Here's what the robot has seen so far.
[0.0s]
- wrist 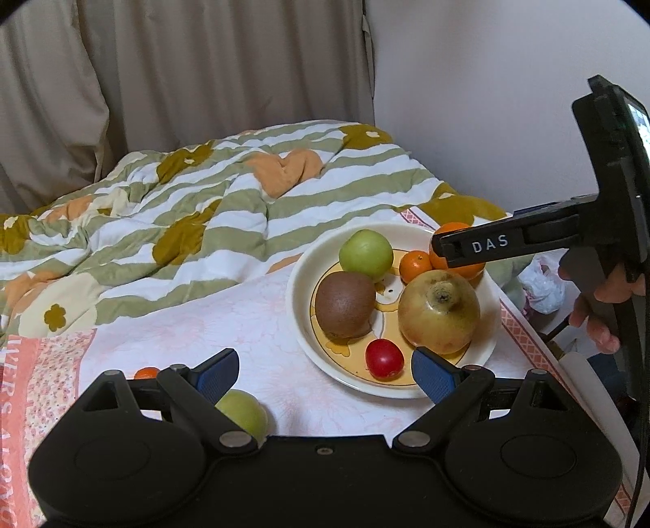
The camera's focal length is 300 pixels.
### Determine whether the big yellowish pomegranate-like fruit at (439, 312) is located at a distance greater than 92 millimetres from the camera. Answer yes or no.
Yes

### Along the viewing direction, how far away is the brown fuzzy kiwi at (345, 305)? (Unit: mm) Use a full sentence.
The brown fuzzy kiwi at (345, 305) has a depth from the camera of 255 millimetres.

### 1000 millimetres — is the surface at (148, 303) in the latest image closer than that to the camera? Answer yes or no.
Yes

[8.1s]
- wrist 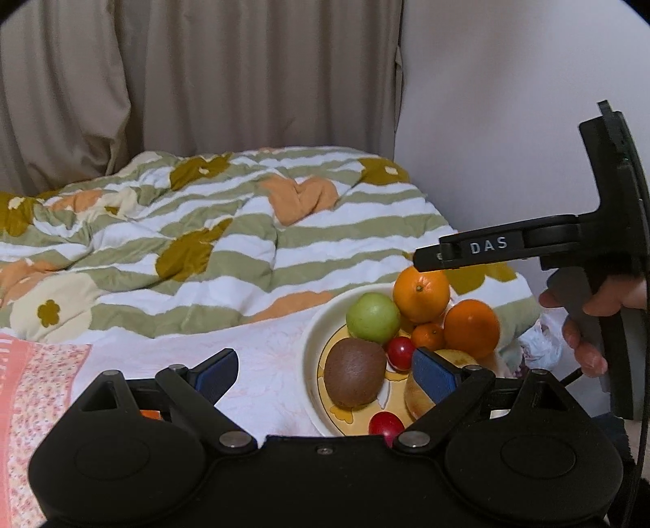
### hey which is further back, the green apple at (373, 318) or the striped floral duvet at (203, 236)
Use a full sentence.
Checking the green apple at (373, 318) against the striped floral duvet at (203, 236), the farther from the camera turns out to be the striped floral duvet.

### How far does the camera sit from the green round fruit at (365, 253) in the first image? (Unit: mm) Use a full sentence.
The range from the camera to the green round fruit at (365, 253) in the first image is 283 millimetres.

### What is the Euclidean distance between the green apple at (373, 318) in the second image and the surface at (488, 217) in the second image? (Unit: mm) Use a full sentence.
The 3D distance between the green apple at (373, 318) in the second image and the surface at (488, 217) in the second image comes to 768 millimetres.

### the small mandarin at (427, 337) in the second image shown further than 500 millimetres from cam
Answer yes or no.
No

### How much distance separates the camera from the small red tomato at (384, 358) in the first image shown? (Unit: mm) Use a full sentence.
The depth of the small red tomato at (384, 358) in the first image shown is 233 millimetres.

